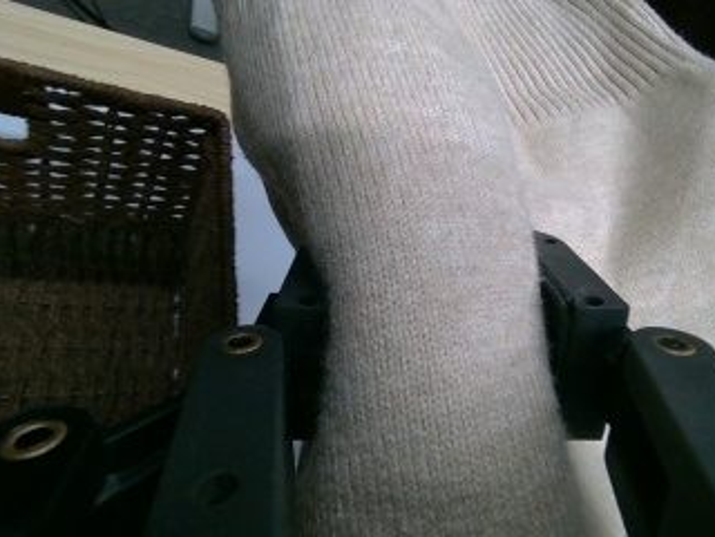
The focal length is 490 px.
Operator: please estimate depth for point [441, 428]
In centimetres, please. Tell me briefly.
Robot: The camera sees point [441, 428] at a depth of 7.4 centimetres.
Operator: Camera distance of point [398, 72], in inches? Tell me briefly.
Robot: The z-distance from the camera to point [398, 72] is 3.7 inches.
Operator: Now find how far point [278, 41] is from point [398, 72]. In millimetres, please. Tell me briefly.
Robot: The real-world distance between point [398, 72] and point [278, 41] is approximately 25 millimetres.
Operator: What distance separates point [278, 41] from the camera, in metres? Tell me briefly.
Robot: The estimated depth of point [278, 41] from the camera is 0.098 metres.
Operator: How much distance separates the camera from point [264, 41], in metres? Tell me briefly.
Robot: Point [264, 41] is at a depth of 0.099 metres.
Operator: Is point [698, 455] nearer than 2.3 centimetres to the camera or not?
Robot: nope
